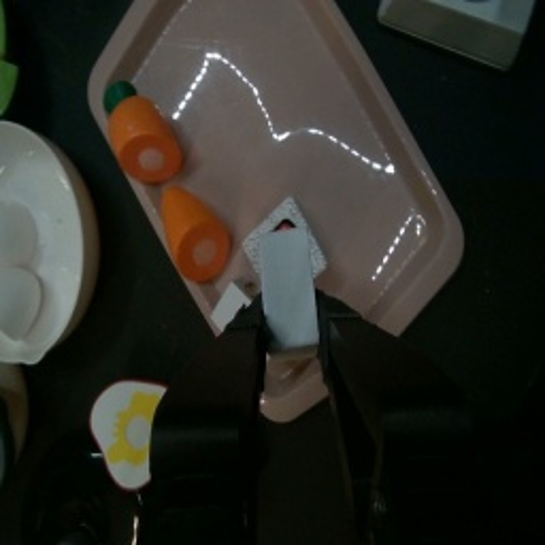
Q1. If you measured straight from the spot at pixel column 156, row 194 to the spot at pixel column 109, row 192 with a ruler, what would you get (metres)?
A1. That's roughly 0.041 m.

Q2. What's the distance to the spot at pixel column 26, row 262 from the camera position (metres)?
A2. Close to 0.236 m.

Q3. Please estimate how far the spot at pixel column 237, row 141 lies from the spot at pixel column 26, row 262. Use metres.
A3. Straight line: 0.165 m.

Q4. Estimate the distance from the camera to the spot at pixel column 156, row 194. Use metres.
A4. 0.217 m or so.

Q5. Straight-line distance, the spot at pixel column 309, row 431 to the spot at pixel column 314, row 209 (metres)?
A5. 0.106 m

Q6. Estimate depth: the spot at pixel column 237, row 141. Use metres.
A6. Approximately 0.213 m.

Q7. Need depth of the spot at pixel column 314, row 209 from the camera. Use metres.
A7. Roughly 0.207 m.

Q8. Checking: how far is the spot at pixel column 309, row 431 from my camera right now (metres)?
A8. Estimated at 0.216 m.

